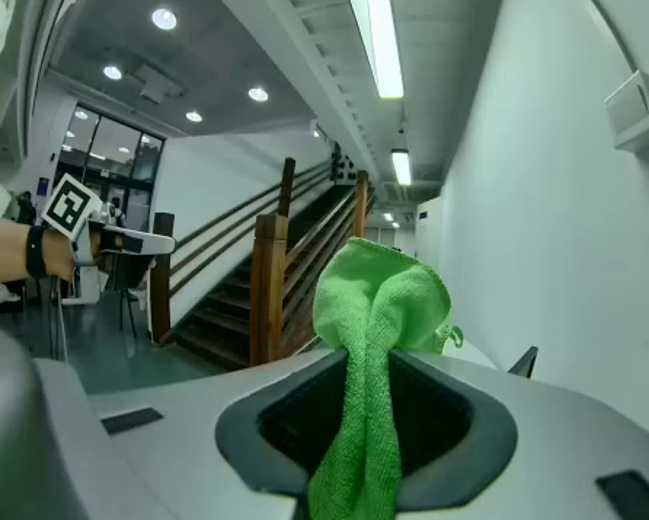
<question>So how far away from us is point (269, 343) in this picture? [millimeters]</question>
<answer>It's about 1416 millimeters away.</answer>
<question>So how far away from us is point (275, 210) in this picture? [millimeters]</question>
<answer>It's about 3521 millimeters away.</answer>
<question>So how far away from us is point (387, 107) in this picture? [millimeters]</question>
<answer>It's about 1811 millimeters away.</answer>
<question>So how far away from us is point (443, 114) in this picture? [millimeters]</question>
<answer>It's about 1705 millimeters away.</answer>
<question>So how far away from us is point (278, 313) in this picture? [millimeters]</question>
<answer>It's about 1487 millimeters away.</answer>
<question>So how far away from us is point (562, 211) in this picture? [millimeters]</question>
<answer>It's about 300 millimeters away.</answer>
